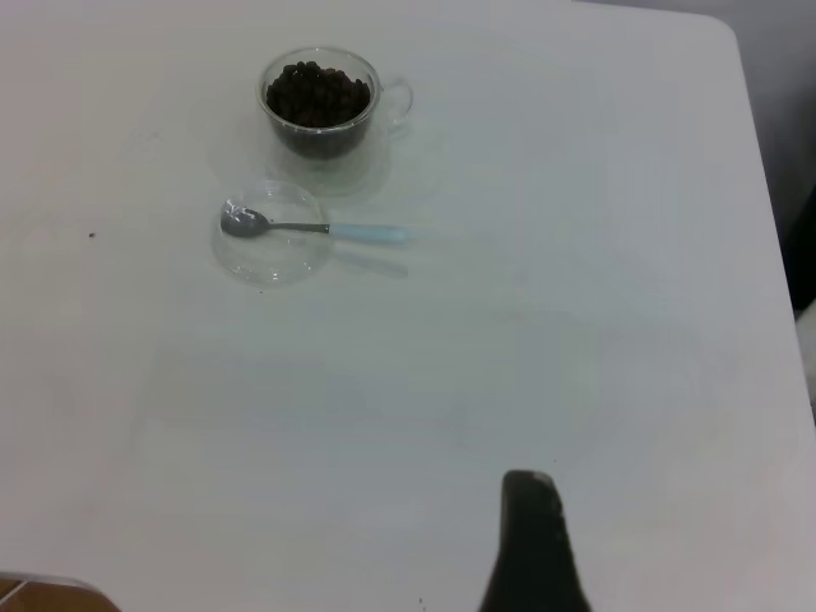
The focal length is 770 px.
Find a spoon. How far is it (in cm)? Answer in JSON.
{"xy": [239, 222], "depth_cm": 57.1}
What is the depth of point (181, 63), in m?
0.657
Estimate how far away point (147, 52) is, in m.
0.661
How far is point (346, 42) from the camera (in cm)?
68.1
